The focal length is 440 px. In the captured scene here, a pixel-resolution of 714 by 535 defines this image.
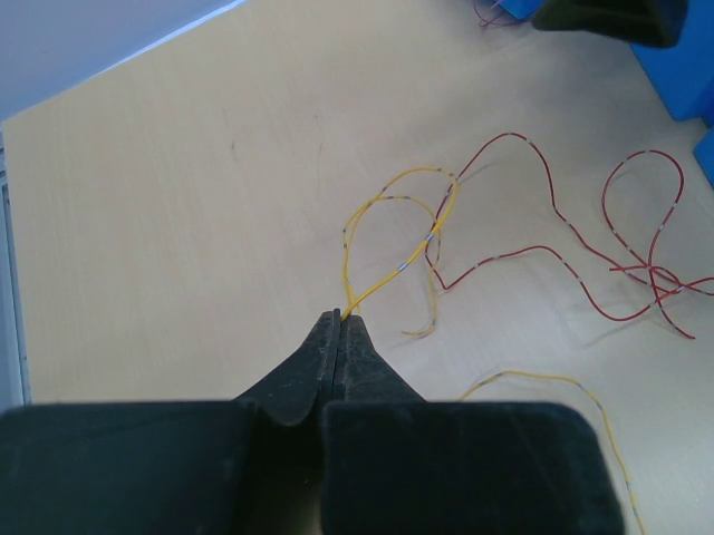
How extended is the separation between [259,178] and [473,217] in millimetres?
176

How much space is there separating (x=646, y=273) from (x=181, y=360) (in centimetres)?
33.0

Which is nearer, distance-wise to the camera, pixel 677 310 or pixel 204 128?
pixel 677 310

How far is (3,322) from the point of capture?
0.365m

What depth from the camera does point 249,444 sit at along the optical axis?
3.9cm

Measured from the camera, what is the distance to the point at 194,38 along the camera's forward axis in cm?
42.8

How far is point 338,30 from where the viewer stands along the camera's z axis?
397mm

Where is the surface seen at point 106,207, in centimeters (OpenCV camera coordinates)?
(-22.4, -5.8, 38.2)

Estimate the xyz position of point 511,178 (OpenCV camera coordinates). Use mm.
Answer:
(112, -70, 322)

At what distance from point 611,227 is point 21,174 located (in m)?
0.514

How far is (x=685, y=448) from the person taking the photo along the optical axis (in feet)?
0.821

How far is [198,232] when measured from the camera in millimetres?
356

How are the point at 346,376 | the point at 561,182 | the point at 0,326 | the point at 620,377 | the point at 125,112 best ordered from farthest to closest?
the point at 125,112
the point at 0,326
the point at 561,182
the point at 620,377
the point at 346,376

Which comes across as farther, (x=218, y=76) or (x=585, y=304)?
(x=218, y=76)

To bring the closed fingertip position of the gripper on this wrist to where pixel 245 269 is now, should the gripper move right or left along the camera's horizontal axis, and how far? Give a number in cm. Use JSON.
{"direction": "left", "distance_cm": 8.2}

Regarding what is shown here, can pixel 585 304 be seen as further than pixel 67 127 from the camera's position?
No

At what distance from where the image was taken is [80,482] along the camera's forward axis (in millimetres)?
31

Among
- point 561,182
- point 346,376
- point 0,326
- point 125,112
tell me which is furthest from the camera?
point 125,112

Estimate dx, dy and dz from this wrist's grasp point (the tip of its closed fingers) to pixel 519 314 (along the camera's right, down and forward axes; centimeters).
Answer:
(11.2, 1.1, 14.1)

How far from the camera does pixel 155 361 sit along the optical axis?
0.328m

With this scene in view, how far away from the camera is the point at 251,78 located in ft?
1.306

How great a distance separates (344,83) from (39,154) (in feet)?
0.994

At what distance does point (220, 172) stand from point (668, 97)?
34.9 centimetres

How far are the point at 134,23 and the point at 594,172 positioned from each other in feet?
1.428

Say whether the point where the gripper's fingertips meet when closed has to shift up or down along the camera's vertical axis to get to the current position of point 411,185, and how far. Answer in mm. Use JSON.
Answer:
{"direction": "up", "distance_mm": 84}

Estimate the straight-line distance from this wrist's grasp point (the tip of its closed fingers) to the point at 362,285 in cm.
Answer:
16.7

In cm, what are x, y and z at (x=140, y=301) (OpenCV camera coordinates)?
(-17.6, 2.2, 34.6)
